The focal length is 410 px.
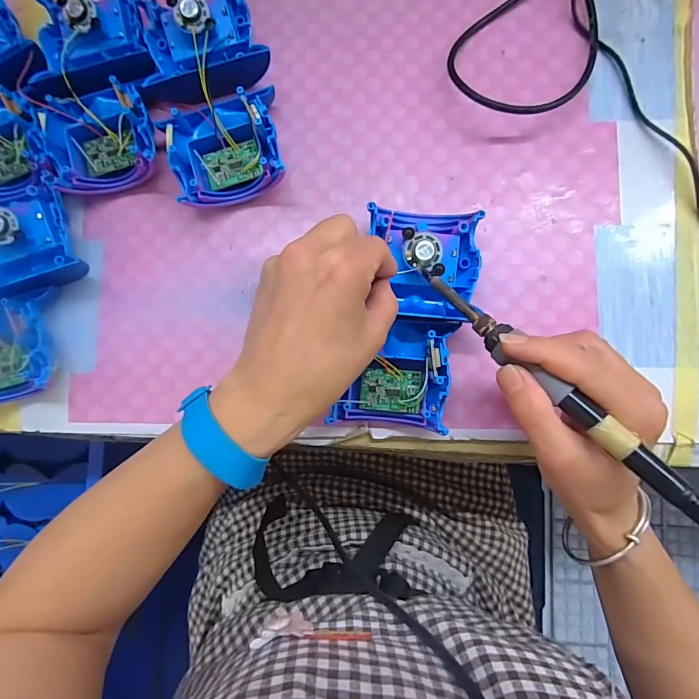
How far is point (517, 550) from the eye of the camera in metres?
0.45

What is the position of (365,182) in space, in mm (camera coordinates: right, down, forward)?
(12, -134, 331)

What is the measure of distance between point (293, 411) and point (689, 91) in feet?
1.27

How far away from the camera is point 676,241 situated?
31.0 cm

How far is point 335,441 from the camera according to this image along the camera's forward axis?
31.5cm

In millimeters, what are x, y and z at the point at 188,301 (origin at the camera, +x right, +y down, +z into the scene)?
(-128, -38, 329)

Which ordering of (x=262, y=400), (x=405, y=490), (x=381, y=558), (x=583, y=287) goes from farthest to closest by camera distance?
(x=405, y=490) > (x=381, y=558) > (x=583, y=287) > (x=262, y=400)

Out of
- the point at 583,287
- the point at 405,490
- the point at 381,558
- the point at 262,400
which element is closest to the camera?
the point at 262,400

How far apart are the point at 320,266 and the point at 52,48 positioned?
0.34m

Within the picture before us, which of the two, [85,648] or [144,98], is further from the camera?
[144,98]

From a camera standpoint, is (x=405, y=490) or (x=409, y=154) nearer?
(x=409, y=154)

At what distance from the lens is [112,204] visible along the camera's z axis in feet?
1.14

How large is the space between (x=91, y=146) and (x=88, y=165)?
0.051 feet

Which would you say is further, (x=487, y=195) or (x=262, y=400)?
(x=487, y=195)

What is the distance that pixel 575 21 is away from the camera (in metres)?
0.33

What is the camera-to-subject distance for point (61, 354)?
327mm

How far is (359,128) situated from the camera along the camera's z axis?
33.7 centimetres

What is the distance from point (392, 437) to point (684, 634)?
0.21 metres

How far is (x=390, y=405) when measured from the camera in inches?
11.66

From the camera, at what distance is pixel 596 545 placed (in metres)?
0.25

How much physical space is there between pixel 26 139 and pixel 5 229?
77 millimetres

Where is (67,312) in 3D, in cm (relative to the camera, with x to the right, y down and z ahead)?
(-22.7, -2.9, 33.1)

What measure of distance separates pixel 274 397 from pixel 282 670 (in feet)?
0.41
